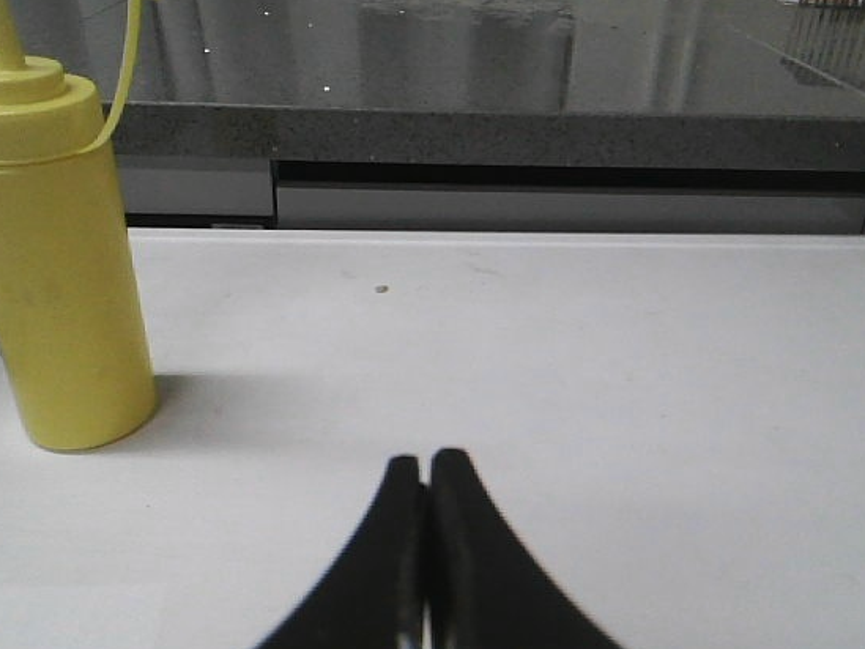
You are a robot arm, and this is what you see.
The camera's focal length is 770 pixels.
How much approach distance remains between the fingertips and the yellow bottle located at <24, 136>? 19.7cm
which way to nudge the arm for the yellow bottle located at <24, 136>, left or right left
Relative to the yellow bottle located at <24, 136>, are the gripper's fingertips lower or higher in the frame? lower
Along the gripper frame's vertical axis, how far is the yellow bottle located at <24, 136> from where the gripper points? 2.5cm up
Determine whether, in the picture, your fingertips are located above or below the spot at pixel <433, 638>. above
